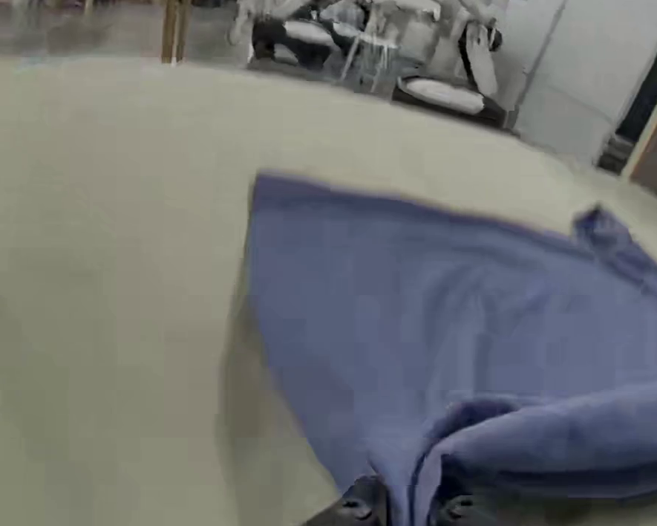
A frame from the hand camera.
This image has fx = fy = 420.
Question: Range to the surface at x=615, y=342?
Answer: Approximately 0.308 m.

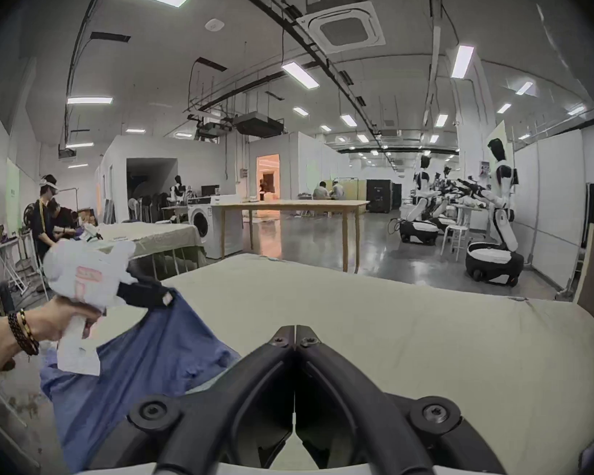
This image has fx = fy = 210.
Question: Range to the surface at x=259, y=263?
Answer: Approximately 1.127 m.

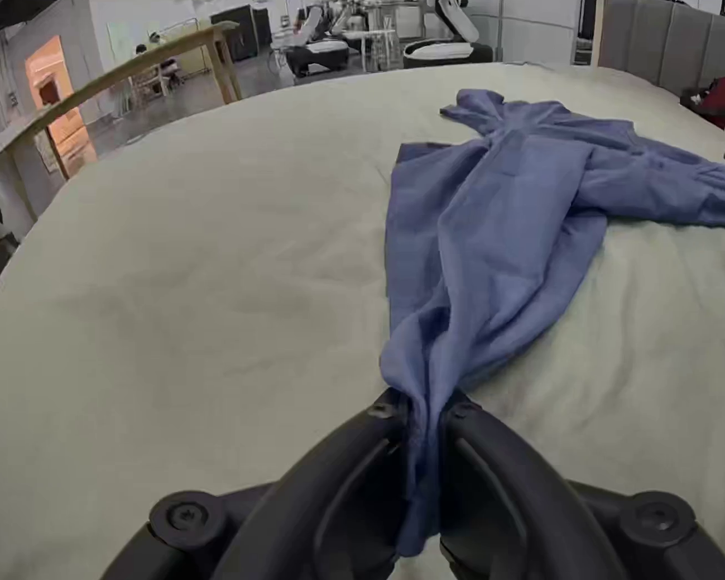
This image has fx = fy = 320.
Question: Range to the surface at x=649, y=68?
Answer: Approximately 0.586 m.

